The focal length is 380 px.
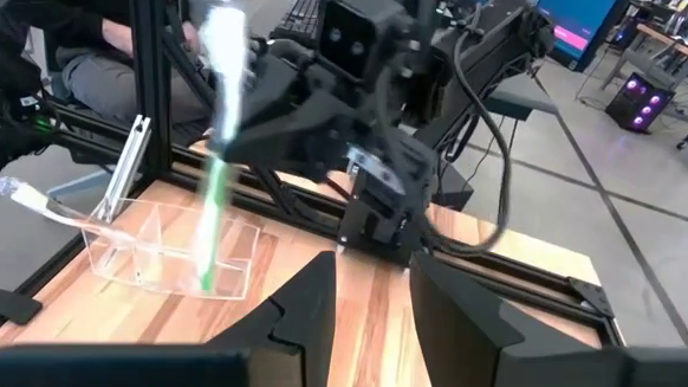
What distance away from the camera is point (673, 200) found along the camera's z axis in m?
3.18

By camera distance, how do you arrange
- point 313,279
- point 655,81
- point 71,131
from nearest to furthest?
point 313,279 → point 71,131 → point 655,81

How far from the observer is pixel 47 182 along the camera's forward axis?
1339 millimetres

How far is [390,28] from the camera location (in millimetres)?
236

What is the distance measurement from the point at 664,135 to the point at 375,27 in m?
5.60

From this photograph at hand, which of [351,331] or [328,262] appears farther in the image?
[351,331]

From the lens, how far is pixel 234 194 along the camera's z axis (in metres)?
0.59

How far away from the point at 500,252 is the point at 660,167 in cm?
408.4

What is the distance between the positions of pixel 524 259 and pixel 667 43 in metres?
5.12

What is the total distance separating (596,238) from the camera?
2457mm

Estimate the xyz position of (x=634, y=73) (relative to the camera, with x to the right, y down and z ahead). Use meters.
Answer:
(3.154, -1.297, 4.230)

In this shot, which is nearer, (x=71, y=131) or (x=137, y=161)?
(x=137, y=161)

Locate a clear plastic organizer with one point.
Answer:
(172, 253)

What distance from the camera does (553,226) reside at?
243.4cm

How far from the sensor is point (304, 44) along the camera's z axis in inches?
38.48

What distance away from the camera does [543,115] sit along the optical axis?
3.95 m

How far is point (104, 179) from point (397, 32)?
144.4cm

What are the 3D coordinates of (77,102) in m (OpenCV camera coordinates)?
(-0.760, -0.259, 1.076)
